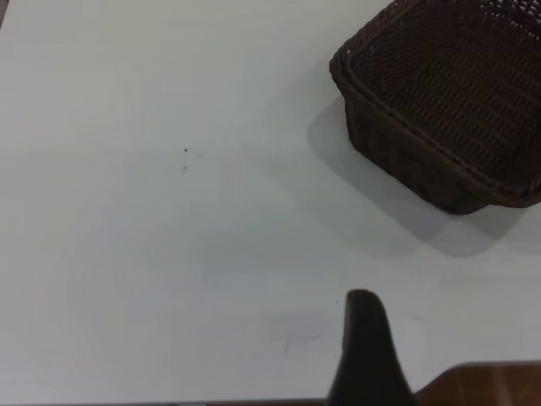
I need to know which is nearer the camera, pixel (155,38) or pixel (413,169).
Pixel (413,169).
Pixel (190,321) vs pixel (340,137): is the first one farther from the camera?
No.
What's the camera's distance to pixel (298,314)?
About 43.5 cm.
What's the distance to pixel (240,102) from the camera position?
About 53.5 cm.
